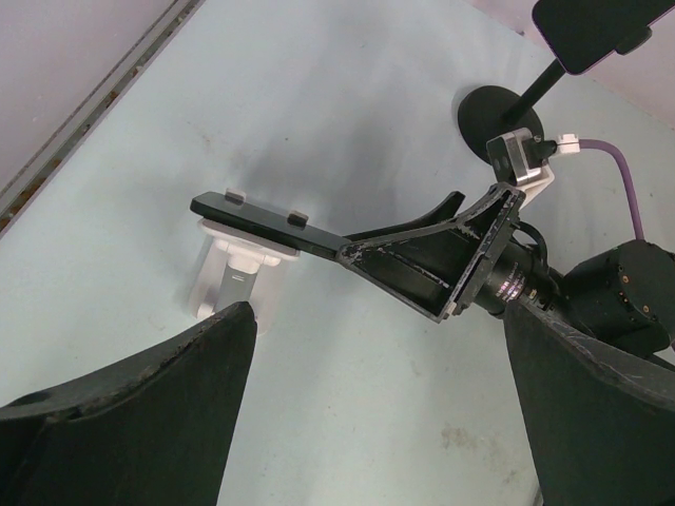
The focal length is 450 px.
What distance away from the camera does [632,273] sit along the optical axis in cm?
27.2

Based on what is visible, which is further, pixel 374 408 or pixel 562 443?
pixel 374 408

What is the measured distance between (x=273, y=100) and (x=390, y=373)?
0.965ft

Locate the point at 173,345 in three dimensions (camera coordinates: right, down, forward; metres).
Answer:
(-0.037, 0.021, 0.108)

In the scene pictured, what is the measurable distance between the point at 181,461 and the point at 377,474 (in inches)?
12.06

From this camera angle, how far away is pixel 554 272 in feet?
1.088

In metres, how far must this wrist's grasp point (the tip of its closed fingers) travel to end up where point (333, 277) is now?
0.269

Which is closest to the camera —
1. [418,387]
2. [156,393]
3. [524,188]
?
[156,393]

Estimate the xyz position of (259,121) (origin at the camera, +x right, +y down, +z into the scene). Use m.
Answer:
(-0.075, -0.130, 0.457)

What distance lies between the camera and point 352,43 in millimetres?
524

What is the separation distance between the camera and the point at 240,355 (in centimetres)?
13.8

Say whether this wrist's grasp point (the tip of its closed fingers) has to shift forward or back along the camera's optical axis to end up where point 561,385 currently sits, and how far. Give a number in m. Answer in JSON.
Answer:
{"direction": "back", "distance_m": 0.052}

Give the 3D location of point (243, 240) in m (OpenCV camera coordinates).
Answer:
(-0.059, -0.008, 0.296)

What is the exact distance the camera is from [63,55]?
40.1 centimetres

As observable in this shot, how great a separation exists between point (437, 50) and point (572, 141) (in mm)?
298

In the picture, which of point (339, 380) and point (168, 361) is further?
point (339, 380)

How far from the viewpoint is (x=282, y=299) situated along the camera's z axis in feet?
1.308

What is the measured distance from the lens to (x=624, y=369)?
8.2 centimetres

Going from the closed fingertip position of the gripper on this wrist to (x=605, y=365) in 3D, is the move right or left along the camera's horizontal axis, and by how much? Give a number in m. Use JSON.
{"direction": "right", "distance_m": 0.041}

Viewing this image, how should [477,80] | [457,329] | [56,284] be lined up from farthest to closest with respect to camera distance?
[477,80]
[457,329]
[56,284]

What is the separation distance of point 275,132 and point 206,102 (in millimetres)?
70

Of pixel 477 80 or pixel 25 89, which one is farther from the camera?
pixel 477 80

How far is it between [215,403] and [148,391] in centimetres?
3.4

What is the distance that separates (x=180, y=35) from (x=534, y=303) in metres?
0.422

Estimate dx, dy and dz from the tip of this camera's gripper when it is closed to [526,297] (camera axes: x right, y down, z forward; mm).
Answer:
(126, 15, 170)

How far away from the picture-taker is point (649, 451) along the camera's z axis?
0.063 m

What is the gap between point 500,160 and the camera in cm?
35.7
